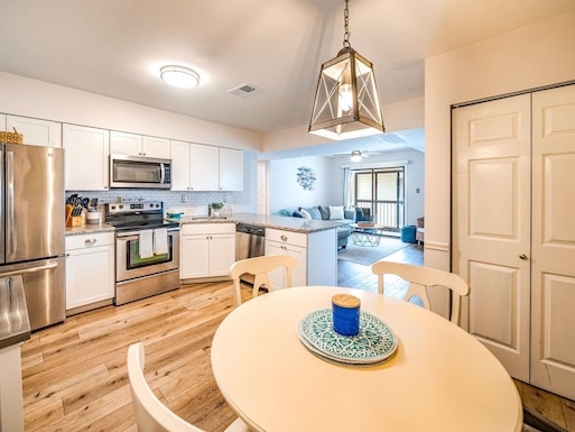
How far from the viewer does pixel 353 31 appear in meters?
1.96

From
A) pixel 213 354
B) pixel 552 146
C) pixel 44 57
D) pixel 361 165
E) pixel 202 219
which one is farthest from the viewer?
pixel 361 165

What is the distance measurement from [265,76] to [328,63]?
1411mm

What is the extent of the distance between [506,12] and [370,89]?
3.74 ft

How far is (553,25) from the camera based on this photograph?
181 centimetres

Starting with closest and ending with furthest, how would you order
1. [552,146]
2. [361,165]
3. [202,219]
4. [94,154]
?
1. [552,146]
2. [94,154]
3. [202,219]
4. [361,165]

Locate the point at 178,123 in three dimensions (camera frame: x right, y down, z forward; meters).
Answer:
(-1.61, -1.35, 3.82)

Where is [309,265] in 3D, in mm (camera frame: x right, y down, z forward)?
(240, 556, 3035)

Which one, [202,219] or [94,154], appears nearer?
[94,154]

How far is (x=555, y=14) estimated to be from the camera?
1.78m

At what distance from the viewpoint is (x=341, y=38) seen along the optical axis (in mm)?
2021

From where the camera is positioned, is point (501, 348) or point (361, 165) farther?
point (361, 165)

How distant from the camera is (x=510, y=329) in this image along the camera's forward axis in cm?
199

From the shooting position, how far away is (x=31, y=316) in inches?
91.6

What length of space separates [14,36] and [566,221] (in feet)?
13.6

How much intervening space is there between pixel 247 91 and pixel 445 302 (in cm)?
283

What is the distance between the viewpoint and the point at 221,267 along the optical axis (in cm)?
382

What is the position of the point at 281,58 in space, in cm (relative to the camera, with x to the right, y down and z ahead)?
(-6, -136, 230)

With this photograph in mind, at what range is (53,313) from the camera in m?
2.44

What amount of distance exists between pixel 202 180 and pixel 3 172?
7.48 feet

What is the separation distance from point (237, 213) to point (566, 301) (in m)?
4.21

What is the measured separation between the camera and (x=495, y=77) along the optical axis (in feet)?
6.58

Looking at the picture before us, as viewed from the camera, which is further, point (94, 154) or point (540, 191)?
point (94, 154)
